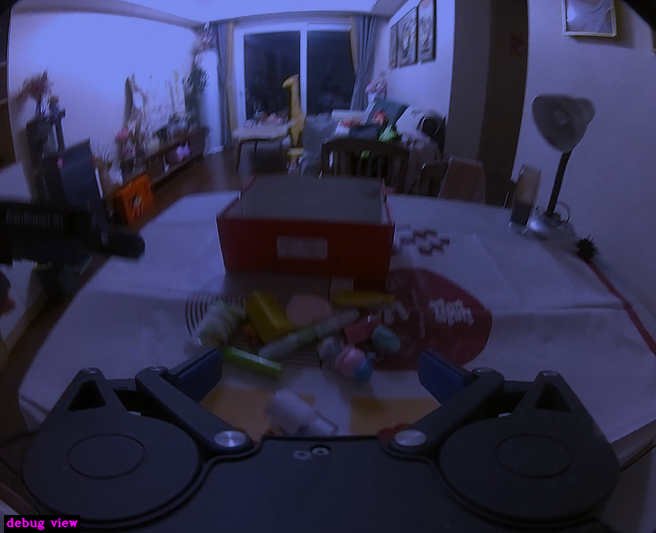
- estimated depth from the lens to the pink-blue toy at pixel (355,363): 0.338 m
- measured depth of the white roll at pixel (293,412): 0.268 m
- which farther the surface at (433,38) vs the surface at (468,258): the surface at (433,38)
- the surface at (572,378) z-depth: 0.319 m
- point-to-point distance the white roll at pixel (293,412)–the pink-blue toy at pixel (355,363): 0.100 m
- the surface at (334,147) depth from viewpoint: 1.458 m
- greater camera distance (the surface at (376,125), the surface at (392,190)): the surface at (376,125)
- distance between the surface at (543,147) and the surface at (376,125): 1.592 m
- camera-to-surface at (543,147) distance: 0.911 m
